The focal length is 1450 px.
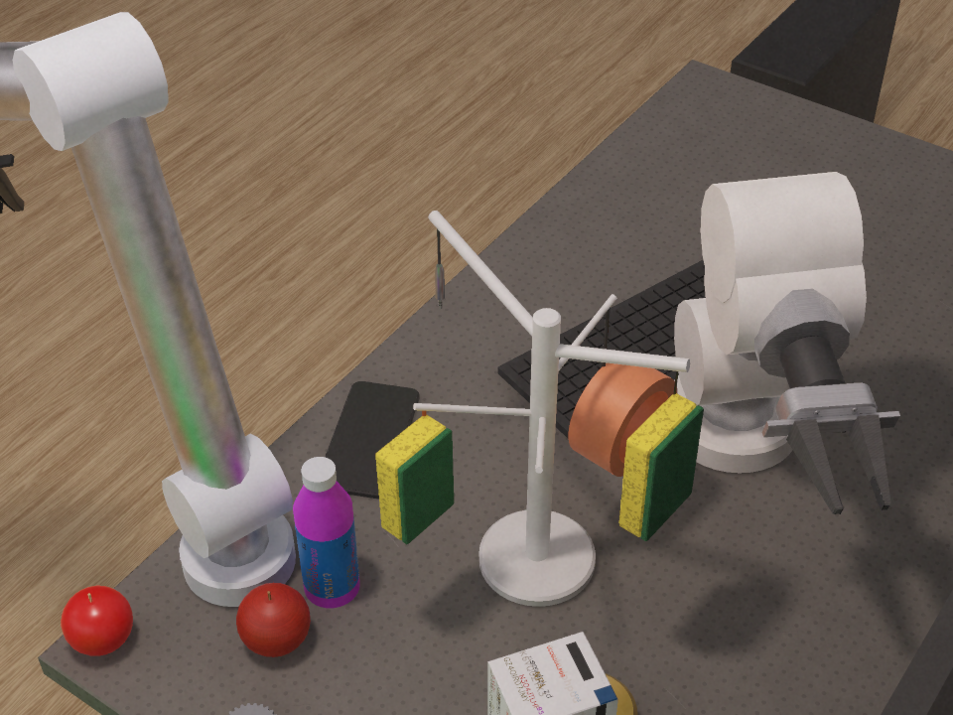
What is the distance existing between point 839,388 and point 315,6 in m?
2.495

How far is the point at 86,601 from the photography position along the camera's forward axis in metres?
1.305

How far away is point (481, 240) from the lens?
111.34 inches

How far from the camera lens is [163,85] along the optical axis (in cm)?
113.2

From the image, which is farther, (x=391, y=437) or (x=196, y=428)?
(x=391, y=437)

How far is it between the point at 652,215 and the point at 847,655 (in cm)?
66.2

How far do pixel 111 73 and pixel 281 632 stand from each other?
508 mm

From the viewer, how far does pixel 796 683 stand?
1309mm

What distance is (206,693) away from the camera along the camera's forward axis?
1.303 m

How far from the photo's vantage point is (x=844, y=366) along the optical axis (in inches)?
63.21

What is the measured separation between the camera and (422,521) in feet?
4.120

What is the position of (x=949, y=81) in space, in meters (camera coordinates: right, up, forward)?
(1.052, 0.613, 3.227)

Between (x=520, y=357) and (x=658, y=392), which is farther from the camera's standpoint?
(x=520, y=357)

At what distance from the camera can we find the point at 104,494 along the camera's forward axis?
7.743 feet

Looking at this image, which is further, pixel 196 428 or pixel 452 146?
pixel 452 146

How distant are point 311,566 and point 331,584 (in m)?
0.028

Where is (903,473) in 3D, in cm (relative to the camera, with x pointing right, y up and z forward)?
(43.9, -11.9, 149.2)
